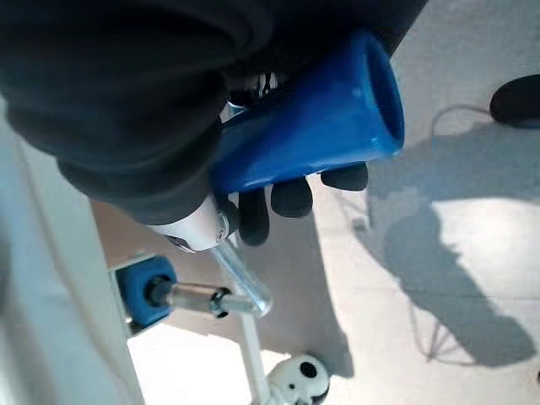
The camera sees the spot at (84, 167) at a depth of 0.063 m.
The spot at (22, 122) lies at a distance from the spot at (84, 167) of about 0.014 m.
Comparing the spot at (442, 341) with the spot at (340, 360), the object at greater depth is the spot at (340, 360).
